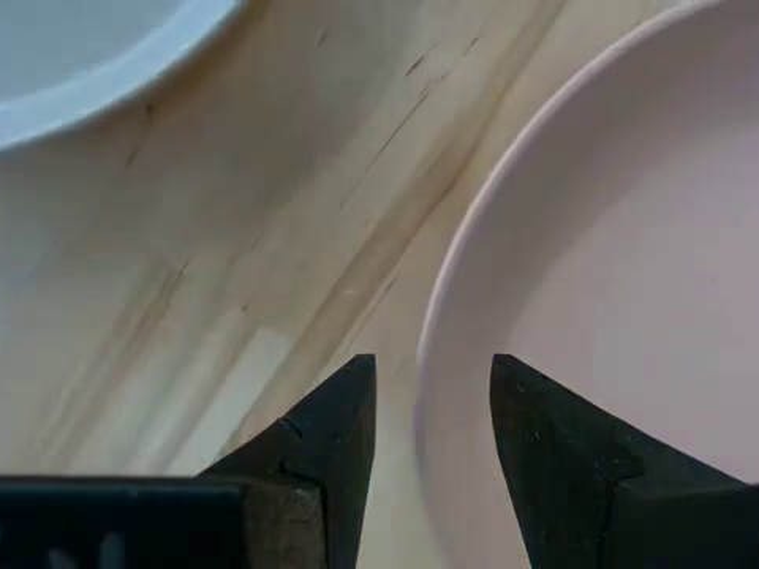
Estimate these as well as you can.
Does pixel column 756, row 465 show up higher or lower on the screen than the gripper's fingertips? In the camera image, pixel column 756, row 465 appears lower than the gripper's fingertips.
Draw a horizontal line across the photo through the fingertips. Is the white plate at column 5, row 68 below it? No.
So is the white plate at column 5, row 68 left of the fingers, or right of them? Hmm, left.
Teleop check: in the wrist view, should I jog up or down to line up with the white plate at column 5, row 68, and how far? Just 6.3 cm up.
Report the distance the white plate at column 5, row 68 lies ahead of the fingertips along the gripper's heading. 2.0 cm.
